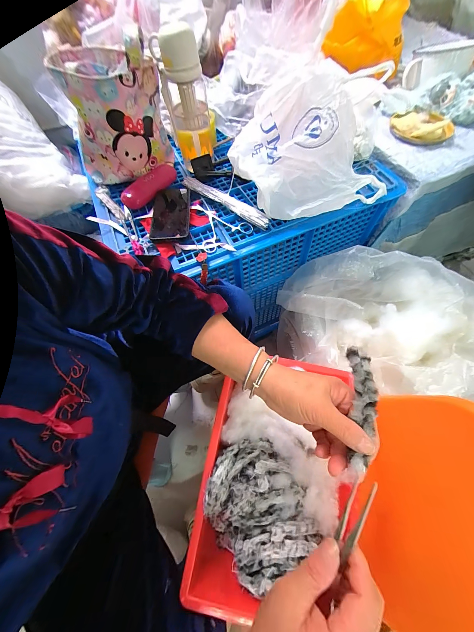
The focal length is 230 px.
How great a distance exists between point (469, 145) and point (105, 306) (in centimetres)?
86.3

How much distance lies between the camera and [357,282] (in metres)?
0.52

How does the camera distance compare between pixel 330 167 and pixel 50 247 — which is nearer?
pixel 50 247

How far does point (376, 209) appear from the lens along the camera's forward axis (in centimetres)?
52.8

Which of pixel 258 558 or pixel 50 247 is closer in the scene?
pixel 50 247

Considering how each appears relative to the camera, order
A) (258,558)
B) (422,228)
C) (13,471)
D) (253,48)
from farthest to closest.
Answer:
(422,228) → (253,48) → (258,558) → (13,471)

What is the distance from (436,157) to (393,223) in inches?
6.33

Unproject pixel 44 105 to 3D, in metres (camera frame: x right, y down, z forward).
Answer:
(-0.628, -0.688, 0.749)

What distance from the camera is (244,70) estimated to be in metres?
0.53

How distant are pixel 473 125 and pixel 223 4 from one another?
0.72 m

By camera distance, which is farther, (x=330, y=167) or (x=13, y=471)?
(x=330, y=167)

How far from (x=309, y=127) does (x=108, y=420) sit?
57.2cm

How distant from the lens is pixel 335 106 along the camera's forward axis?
389 millimetres

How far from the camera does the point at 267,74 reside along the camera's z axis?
0.46 m

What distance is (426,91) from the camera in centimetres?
59.2

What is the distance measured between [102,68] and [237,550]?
0.83 m

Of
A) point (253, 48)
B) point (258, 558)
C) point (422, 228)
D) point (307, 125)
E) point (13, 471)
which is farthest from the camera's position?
point (422, 228)

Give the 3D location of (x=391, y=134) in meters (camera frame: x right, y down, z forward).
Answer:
(0.395, -0.465, 0.589)

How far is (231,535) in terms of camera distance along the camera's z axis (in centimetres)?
38.3

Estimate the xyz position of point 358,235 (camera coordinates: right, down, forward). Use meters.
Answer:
(0.319, -0.212, 0.604)

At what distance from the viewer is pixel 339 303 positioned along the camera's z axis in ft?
1.70

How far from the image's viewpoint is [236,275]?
526mm

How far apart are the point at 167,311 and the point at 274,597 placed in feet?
1.04
